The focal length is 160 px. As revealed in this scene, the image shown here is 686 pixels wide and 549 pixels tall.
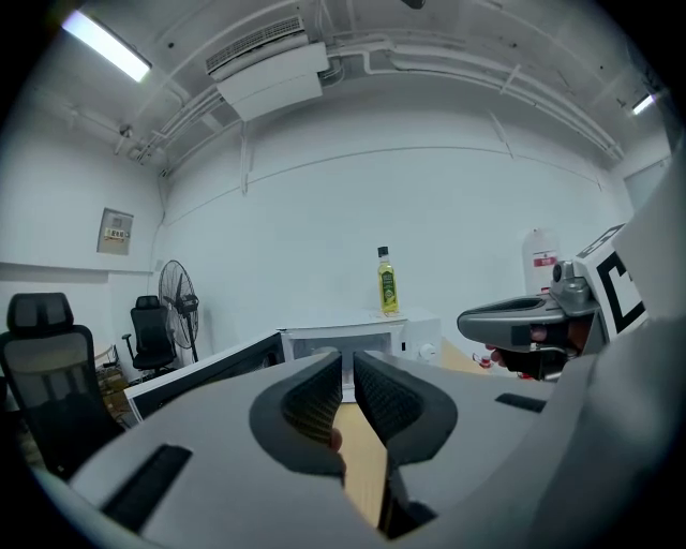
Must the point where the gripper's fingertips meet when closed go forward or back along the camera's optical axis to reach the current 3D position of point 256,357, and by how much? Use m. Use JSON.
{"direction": "forward", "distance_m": 0.197}

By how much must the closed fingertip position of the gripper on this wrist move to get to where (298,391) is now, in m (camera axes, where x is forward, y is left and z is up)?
(-0.052, 0.027, 0.003)

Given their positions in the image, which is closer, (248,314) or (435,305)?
(435,305)

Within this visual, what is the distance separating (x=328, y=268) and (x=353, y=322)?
2.489 ft

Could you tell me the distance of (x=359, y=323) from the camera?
15.68 inches

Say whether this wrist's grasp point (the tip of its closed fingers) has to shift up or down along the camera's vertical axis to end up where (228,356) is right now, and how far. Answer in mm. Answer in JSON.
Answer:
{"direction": "down", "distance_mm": 94}

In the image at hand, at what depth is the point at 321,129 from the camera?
1219mm

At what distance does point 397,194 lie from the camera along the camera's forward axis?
1.089 meters

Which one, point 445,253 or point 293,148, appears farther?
point 293,148

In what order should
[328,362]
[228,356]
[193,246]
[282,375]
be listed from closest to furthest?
[282,375] → [328,362] → [228,356] → [193,246]

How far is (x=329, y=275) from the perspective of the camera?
3.745 ft

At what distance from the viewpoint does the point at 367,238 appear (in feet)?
3.644

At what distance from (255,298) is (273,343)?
1028mm

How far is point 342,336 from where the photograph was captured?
398 mm

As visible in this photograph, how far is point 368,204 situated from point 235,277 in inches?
49.77

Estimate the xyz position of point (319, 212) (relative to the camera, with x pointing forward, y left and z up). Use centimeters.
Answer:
(117.3, 18.0, 46.4)

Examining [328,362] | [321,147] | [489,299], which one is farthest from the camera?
[321,147]

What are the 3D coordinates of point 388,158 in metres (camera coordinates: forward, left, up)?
(1.111, -0.357, 0.929)

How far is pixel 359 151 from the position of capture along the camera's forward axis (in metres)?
1.149

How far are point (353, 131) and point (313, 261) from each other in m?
1.220

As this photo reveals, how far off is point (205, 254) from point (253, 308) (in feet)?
2.704

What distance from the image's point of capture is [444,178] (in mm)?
1035

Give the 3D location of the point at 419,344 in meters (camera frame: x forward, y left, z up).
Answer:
(0.351, -0.182, -0.170)

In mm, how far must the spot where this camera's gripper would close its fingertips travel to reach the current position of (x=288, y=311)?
1175

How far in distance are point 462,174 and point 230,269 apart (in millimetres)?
2131

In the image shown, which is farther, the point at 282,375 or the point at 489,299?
the point at 489,299

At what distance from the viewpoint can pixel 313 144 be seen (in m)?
1.219
